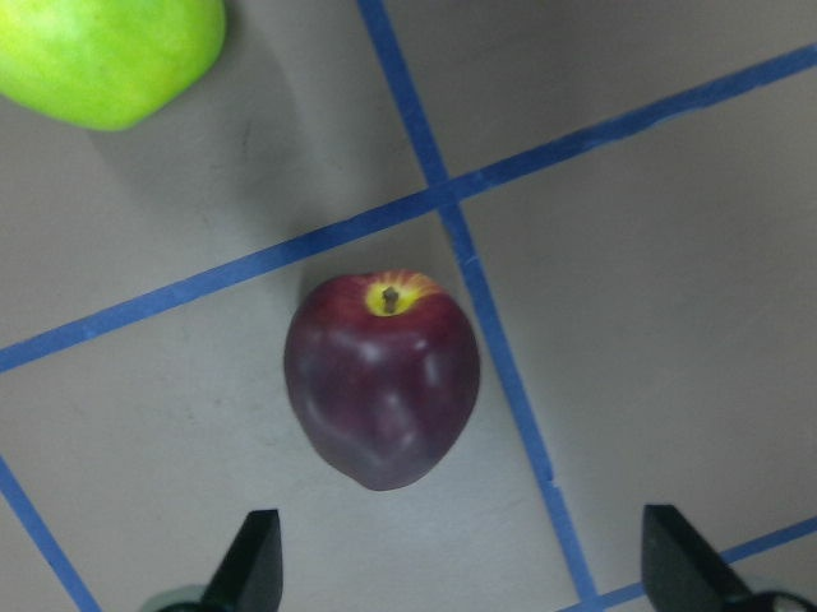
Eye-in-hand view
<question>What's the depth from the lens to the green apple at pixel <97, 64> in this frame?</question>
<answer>approximately 7.0 in</answer>
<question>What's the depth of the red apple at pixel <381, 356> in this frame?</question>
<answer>approximately 8.5 in</answer>
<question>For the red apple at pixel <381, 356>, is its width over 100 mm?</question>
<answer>nope</answer>
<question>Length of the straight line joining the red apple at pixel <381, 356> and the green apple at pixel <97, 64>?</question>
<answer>approximately 5.1 in</answer>
